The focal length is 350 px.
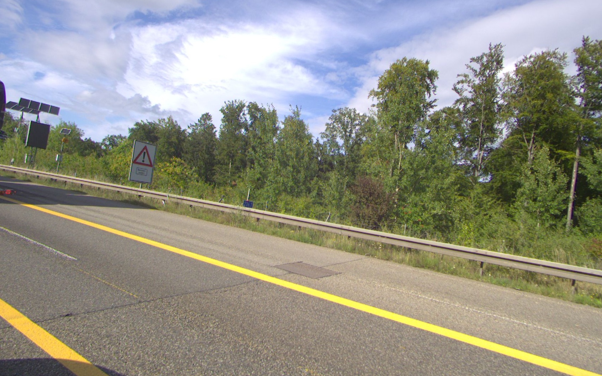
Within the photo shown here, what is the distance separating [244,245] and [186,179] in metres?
29.7

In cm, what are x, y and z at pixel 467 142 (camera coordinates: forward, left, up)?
(5291, -2543, 666)

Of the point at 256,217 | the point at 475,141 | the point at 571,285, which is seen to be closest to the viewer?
the point at 571,285

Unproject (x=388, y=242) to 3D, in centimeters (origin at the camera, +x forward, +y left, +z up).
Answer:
(1043, -263, -158)

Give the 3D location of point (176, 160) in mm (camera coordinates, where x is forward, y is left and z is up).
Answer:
(35815, 12484, 2702)

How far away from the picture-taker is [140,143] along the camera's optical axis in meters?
18.0

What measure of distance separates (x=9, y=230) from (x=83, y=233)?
128cm

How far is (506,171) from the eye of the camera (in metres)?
49.5

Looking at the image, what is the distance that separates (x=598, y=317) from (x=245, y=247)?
7.55m

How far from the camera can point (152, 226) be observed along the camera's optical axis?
10574 millimetres

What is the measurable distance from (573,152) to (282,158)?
3983 centimetres

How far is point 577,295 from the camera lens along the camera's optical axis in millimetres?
7929

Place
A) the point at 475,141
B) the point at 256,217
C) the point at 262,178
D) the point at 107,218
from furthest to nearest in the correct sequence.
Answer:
the point at 475,141, the point at 262,178, the point at 256,217, the point at 107,218

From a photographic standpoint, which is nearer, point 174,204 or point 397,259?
point 397,259

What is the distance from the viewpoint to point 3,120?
36.8 ft

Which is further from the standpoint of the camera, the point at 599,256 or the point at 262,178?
the point at 262,178

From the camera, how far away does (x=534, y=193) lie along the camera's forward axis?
19.2 meters

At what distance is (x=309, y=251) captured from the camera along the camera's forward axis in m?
9.73

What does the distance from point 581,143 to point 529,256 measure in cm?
4637

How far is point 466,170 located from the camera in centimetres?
5668

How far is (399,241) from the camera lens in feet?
33.7

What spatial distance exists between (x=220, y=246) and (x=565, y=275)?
8.22 metres

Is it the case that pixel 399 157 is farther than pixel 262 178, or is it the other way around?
pixel 262 178
